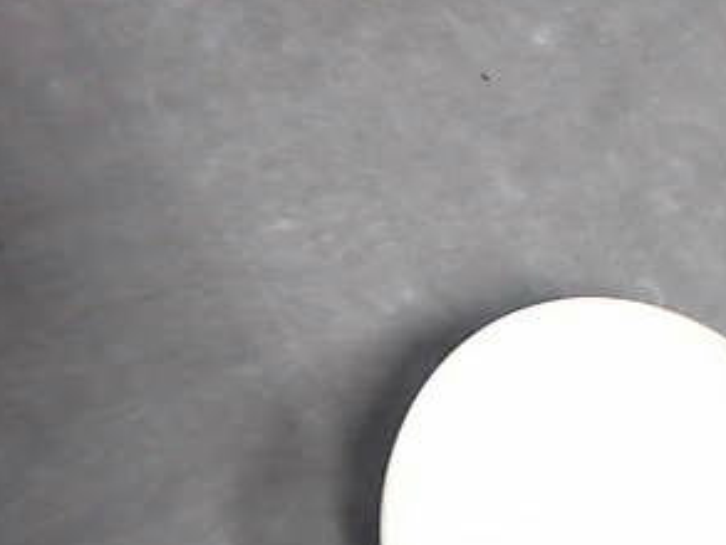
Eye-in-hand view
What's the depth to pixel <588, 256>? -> approx. 0.495 meters
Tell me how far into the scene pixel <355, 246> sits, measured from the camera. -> approx. 0.475 meters
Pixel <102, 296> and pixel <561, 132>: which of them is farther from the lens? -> pixel <561, 132>
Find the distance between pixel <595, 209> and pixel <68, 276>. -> approx. 0.228 meters
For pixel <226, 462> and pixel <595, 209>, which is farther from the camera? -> pixel <595, 209>
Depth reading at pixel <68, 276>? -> approx. 0.445 meters
